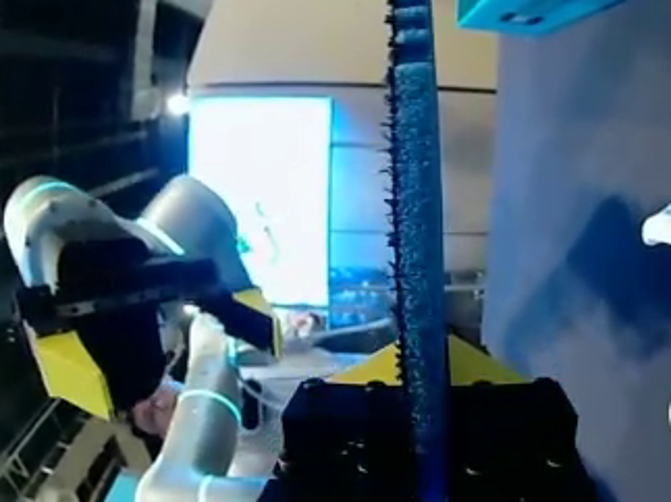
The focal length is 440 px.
Checking: how far is the surface at 90,119 from my camera right now? Measure in metres. Leave out the unit.
=> 5.45
Give the depth of the surface at 482,200 relative to the camera. Measure in metres. Leave out the unit.
=> 2.13
Find the distance between the surface at 578,361 and the surface at 370,59. Measure in metres. Leave out the unit.
=> 1.71
Could you work out the distance between the surface at 356,196 and the surface at 663,146? Measure in metres. Leave out the unit.
=> 1.76
Distance of the surface at 370,59 from the lens? Measure in metres. Leave out the unit.
=> 1.86
Seen from the camera, which is farther off, the surface at 618,154 or the surface at 578,361?
=> surface at 578,361
Is the surface at 356,196 nearer the camera than the surface at 663,146, or is it the reverse?
=> surface at 663,146
Kindly provide the distance between the surface at 618,154 and the surface at 90,119. Measure in metres. Leave out the unit.
=> 6.61
